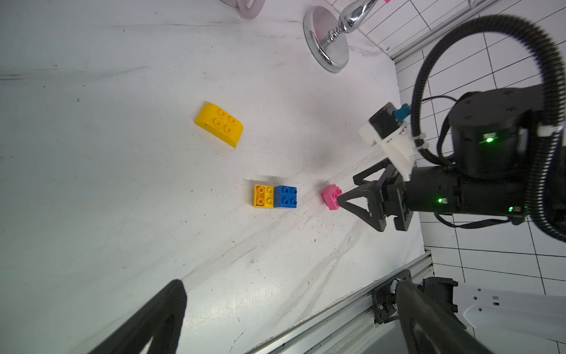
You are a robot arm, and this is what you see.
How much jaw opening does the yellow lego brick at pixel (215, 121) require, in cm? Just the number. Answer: 3.5
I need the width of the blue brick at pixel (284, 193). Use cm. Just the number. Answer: 3.6
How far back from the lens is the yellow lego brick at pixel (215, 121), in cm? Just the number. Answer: 27.4
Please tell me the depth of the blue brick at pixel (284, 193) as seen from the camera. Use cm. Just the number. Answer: 30.5
